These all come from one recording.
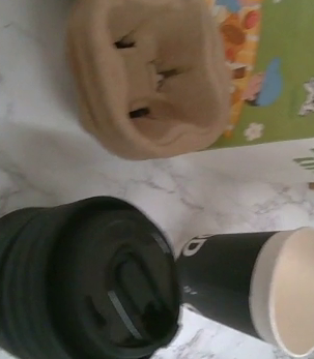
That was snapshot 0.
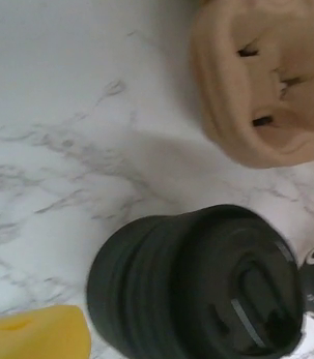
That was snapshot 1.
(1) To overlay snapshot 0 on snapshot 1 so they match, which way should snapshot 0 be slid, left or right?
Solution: right
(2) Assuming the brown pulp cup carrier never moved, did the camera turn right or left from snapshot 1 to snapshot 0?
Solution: right
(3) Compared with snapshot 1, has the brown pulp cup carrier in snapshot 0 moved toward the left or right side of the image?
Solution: left
